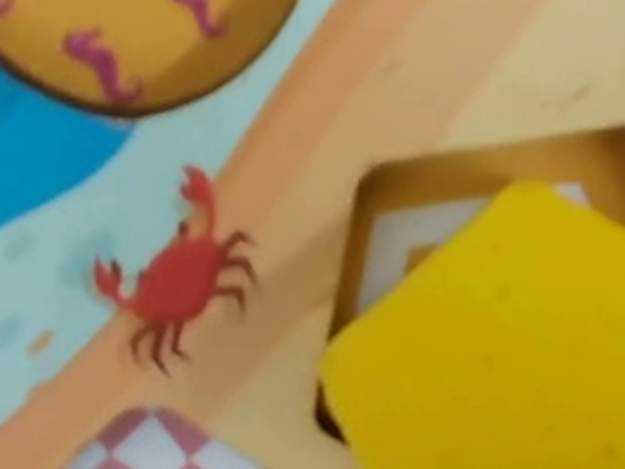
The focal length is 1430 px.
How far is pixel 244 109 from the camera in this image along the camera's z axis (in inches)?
4.41

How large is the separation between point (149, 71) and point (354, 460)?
3.6cm

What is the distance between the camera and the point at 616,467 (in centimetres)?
10.6

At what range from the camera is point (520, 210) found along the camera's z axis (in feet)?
0.346

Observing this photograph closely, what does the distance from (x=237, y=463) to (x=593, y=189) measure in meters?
0.037

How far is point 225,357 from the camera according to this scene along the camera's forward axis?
117mm

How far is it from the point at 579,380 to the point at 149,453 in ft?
0.122

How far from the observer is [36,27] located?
0.367 ft

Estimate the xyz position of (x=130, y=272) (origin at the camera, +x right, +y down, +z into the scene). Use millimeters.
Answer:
(-15, 3, 115)

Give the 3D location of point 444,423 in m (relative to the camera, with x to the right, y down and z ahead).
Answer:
(0.010, 0.014, 0.108)

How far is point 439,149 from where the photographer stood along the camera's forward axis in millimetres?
113

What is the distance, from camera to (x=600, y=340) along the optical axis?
0.105 meters

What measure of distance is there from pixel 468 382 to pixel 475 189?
0.055 ft

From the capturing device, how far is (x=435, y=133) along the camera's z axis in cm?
11.3

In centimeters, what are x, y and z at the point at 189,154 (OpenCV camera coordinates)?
(-1.0, -0.6, 11.3)

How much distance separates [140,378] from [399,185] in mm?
26

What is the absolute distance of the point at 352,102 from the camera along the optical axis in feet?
0.367
